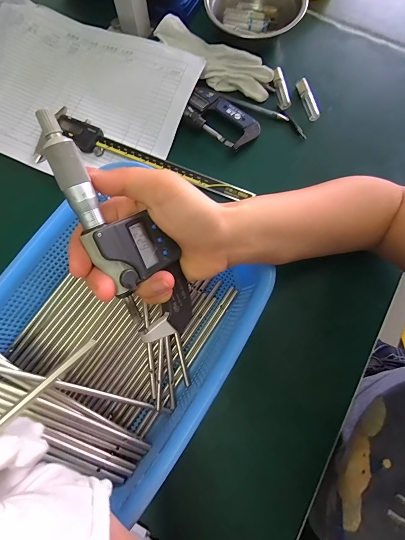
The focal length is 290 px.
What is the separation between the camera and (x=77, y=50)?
1.257 ft

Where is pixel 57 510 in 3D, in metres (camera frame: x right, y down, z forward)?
(-0.072, 0.118, 0.149)

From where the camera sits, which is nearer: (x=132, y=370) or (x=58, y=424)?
(x=58, y=424)

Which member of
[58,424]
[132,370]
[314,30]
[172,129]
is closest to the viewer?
[58,424]

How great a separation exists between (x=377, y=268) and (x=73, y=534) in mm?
344

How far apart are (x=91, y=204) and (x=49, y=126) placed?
1.88 inches

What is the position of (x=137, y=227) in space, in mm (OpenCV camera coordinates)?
(-43, -28, 190)

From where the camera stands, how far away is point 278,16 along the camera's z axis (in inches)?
15.41

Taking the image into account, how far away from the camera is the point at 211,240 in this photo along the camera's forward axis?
0.195 m

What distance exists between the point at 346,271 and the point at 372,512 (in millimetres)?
218

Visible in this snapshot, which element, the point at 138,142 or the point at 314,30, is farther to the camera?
the point at 314,30

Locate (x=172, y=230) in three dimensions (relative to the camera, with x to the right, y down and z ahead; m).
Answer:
(-0.020, -0.026, 0.192)

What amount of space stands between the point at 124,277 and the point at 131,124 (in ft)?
0.896

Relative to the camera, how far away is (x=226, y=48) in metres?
0.356

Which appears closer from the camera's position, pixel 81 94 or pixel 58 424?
pixel 58 424

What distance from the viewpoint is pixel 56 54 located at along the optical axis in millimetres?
383

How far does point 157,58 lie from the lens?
0.363m

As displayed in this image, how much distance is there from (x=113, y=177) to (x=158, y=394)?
0.208 m

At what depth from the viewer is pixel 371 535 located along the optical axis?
0.214 metres

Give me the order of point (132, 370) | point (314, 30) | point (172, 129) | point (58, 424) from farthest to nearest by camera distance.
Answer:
point (314, 30), point (172, 129), point (132, 370), point (58, 424)

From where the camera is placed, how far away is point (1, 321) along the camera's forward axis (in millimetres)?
278

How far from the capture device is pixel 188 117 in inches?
14.10

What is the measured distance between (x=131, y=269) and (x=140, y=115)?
27.0 cm
